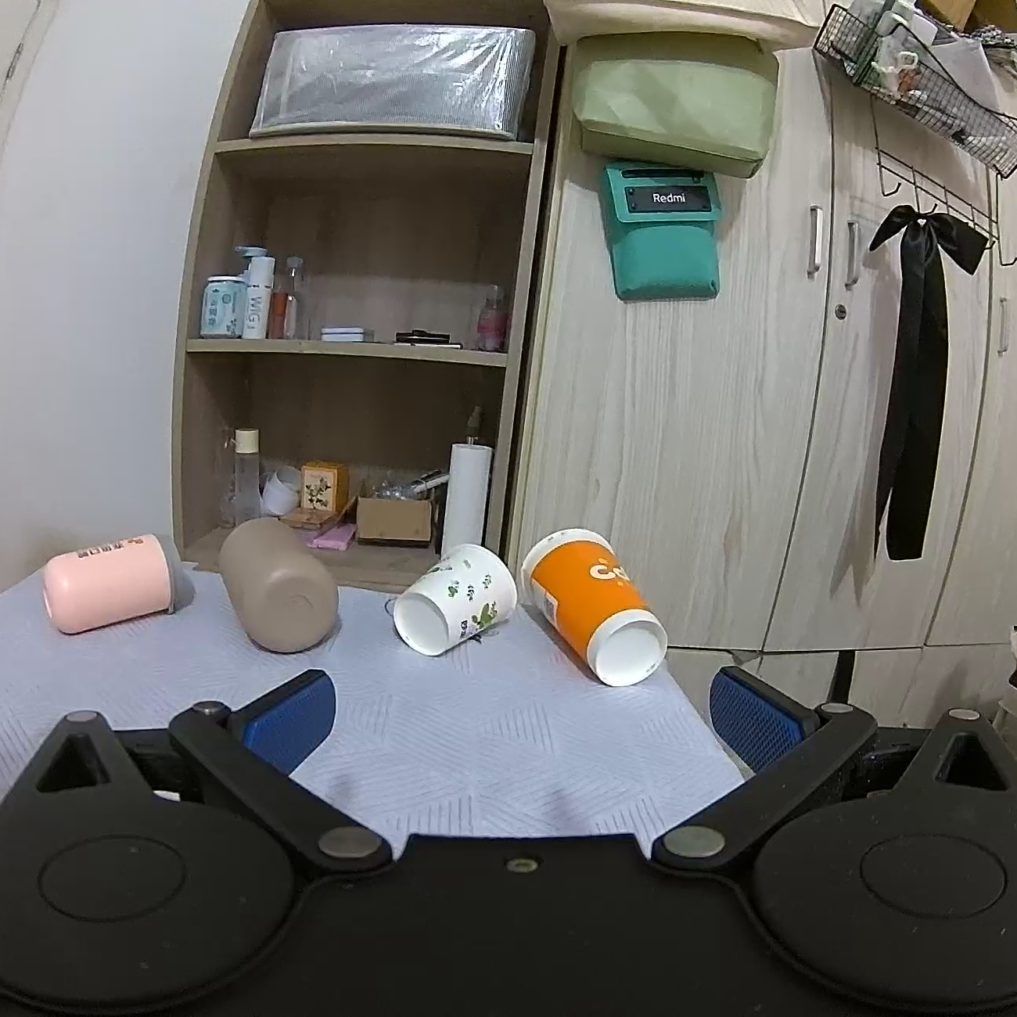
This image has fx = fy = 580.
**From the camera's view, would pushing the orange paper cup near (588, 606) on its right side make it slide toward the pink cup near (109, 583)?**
yes

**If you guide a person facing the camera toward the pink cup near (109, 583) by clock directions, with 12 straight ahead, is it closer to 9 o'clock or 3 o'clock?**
3 o'clock

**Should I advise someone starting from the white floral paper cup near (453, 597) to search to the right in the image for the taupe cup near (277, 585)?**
no

